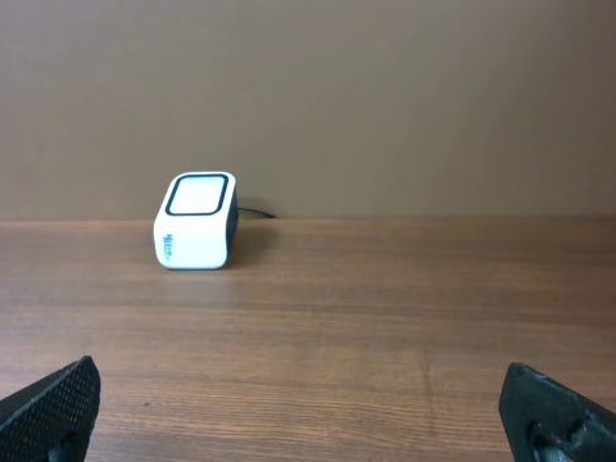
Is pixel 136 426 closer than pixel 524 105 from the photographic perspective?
Yes

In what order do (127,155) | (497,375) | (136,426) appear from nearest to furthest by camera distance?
(136,426), (497,375), (127,155)

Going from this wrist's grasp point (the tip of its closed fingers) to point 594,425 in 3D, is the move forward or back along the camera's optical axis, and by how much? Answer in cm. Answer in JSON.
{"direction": "back", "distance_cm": 2.7}

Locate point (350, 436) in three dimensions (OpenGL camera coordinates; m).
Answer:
(0.030, -0.145, -0.294)

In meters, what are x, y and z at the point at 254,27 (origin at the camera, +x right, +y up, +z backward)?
(-0.069, 0.263, -0.534)

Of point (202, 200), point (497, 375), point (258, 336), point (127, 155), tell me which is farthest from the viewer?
point (127, 155)

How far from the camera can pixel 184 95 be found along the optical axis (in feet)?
1.894

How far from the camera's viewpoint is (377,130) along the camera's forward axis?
58.1cm

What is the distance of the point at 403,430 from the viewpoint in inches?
11.68

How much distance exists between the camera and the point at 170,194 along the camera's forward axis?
1.763 ft

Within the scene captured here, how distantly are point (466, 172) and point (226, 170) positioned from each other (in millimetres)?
350

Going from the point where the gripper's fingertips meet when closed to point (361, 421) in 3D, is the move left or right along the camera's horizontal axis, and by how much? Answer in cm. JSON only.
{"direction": "right", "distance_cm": 4.1}

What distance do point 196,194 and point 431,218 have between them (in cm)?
34.0

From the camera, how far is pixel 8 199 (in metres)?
0.668

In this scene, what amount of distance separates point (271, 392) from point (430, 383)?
128 mm

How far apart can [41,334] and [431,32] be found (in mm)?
563

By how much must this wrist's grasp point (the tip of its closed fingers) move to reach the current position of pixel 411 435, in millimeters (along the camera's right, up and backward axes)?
(74, -109, -197)

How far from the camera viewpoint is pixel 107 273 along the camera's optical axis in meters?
0.513

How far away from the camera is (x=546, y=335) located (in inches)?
15.06

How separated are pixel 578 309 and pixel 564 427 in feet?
1.340

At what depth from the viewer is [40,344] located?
0.395 metres

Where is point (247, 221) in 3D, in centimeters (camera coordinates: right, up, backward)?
(-9.4, 1.5, -63.9)

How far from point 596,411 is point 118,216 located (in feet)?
2.290

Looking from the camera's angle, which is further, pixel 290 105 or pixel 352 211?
pixel 352 211

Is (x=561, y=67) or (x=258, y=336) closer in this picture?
(x=258, y=336)

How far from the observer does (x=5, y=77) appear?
1.910ft

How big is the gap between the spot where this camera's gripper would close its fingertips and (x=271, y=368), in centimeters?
27.6
